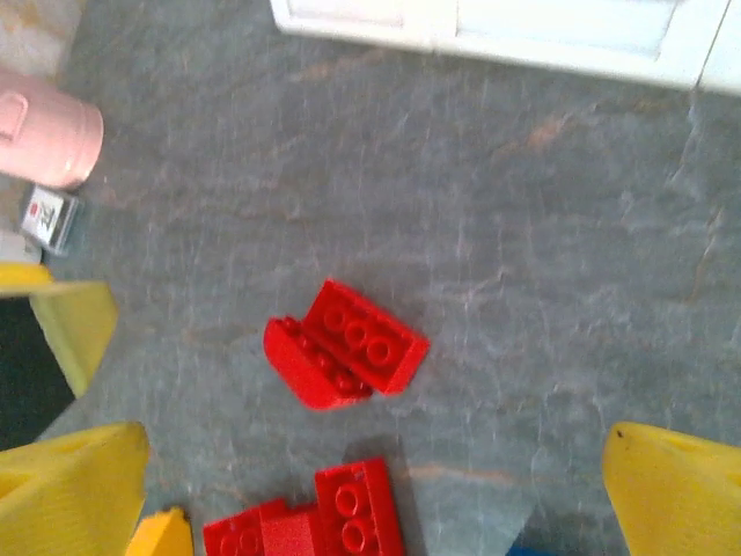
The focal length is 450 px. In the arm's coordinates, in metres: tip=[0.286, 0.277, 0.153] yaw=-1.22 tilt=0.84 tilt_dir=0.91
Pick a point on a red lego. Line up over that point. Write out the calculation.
Red lego: pixel (349, 348)
Where the gripper would land: (527, 410)
Error right in the picture ~ -0.085 m
Error up in the picture ~ 0.030 m
Picture right, in the arm's axes = (cos(yaw), sin(yaw)) = (cos(-1.22), sin(-1.22)) = (0.344, -0.939)
Picture up, in the arm's axes = (-sin(yaw), cos(yaw)) = (0.939, 0.344)
Move = error right * picture right + error up * picture up = -0.085 * (0.344, -0.939) + 0.030 * (0.939, 0.344) = (-0.001, 0.090) m
New position = tip + move = (0.286, 0.277) + (-0.001, 0.090) = (0.285, 0.367) m
Length of the move = sqrt((-0.001)**2 + 0.090**2) = 0.090 m
Lined up before moving (within 0.02 m)? 0.090 >= 0.02, so no
